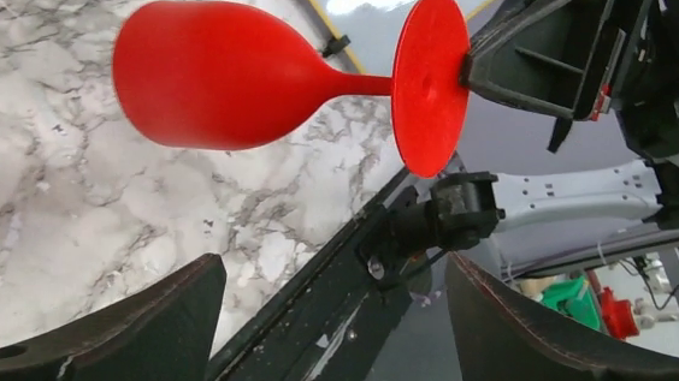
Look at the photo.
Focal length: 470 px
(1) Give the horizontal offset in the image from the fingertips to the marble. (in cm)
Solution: Left: 19 cm.
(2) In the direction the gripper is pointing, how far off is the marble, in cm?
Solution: 13 cm.
